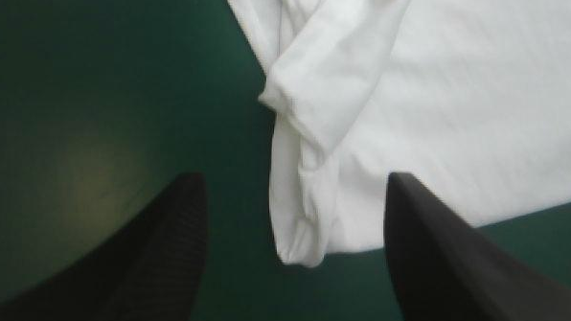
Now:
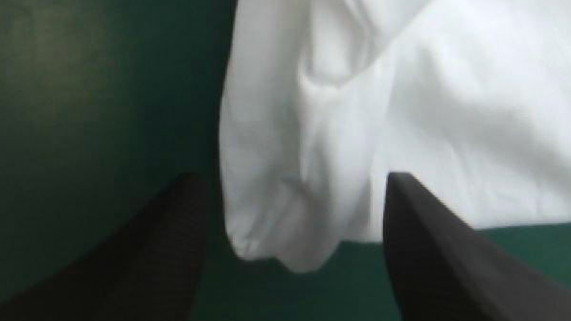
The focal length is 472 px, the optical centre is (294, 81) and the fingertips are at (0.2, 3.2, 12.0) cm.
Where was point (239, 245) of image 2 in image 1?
[283, 258]
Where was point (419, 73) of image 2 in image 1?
[353, 165]
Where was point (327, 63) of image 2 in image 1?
[308, 163]
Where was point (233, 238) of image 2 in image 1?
[280, 254]
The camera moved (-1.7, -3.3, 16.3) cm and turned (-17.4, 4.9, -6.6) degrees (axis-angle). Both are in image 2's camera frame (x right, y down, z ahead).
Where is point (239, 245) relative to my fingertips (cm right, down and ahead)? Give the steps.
In image 1: (283, 258)
Lens distortion: small
Without the rotation = (283, 258) rotated by (17.4, -4.9, 6.6) degrees = (233, 103)
Parallax in y = 103 - 245 = -142 px
Pixels from centre = 103 - 81 = 22 px
Depth = (focal length × move down - pixels from centre × move ahead) / parallax = (472 × (-3.3) - 22 × 16.3) / (-142) = (-1557.6 - 358.6) / (-142) = -1916.2 / (-142) = 13.5 cm
Right of the camera = (x - centre x) × depth / focal length = (239 - 294) × 13.5 / 472 = -1.6 cm
Down from the camera = (y - centre y) × depth / focal length = (245 - 81) × 13.5 / 472 = 4.7 cm
From the fingertips = (right, down, depth) - fingertips = (-1.6, 4.7, 13.5) - (0.2, 3.2, 12.0) = (-1.8, 1.5, 1.5) cm
Between the fingers? no
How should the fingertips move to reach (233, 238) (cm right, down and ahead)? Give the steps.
In image 1: (280, 254)
Lens distortion: small
Without the rotation = (280, 254) rotated by (17.4, -4.9, 6.6) degrees = (230, 100)
Parallax in y = 100 - 238 = -138 px
Pixels from centre = 100 - 81 = 19 px
Depth = (focal length × move down - pixels from centre × move ahead) / parallax = (472 × (-3.3) - 19 × 16.3) / (-138) = (-1557.6 - 309.7) / (-138) = -1867.3 / (-138) = 13.5 cm
Right of the camera = (x - centre x) × depth / focal length = (233 - 294) × 13.5 / 472 = -1.7 cm
Down from the camera = (y - centre y) × depth / focal length = (238 - 81) × 13.5 / 472 = 4.5 cm
From the fingertips = (right, down, depth) - fingertips = (-1.7, 4.5, 13.5) - (0.2, 3.2, 12.0) = (-1.9, 1.3, 1.5) cm
Between the fingers? maybe
